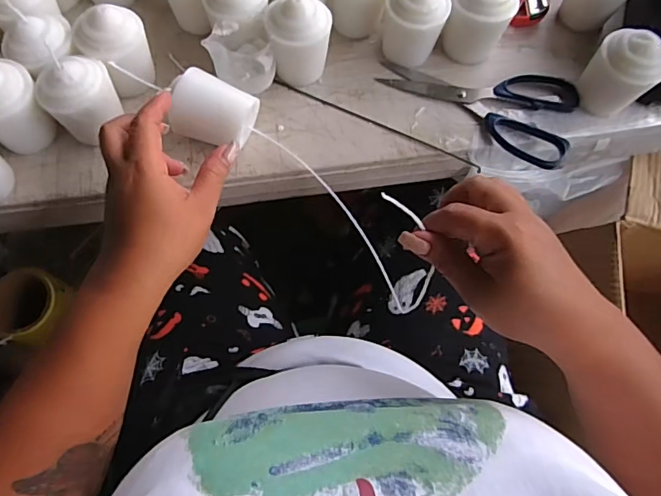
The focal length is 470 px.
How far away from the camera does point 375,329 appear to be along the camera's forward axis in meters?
0.499

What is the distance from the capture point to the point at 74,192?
40.2 cm

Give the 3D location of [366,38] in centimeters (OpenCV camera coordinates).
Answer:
(3.6, -21.0, 47.1)

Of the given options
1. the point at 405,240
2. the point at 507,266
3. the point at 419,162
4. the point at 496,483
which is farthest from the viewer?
the point at 419,162

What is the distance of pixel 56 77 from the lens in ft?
1.158

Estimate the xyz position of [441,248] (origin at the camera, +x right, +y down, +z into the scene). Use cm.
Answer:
(7.0, 0.0, 30.5)

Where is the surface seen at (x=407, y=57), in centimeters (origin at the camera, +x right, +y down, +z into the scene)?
(7.5, -18.4, 45.6)

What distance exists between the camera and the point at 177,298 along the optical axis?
51.6 centimetres

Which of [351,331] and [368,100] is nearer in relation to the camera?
[368,100]

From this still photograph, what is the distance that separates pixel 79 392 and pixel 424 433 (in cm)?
21.8

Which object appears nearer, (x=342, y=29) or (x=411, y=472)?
(x=411, y=472)

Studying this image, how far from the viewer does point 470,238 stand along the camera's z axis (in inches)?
11.44

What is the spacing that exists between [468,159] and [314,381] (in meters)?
0.241

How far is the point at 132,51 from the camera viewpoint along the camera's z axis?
0.392 metres

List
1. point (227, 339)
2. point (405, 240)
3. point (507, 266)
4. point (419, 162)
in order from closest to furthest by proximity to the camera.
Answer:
point (507, 266)
point (405, 240)
point (419, 162)
point (227, 339)

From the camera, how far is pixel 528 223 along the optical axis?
0.942ft

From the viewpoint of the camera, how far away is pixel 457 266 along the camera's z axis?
0.300 meters

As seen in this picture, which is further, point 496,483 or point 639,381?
point 639,381

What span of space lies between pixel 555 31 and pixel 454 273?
1.118 ft

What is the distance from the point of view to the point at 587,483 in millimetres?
231

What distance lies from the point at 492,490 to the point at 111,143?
0.303m

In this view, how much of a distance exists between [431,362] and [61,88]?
0.398 m

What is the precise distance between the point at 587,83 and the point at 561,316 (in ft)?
0.887
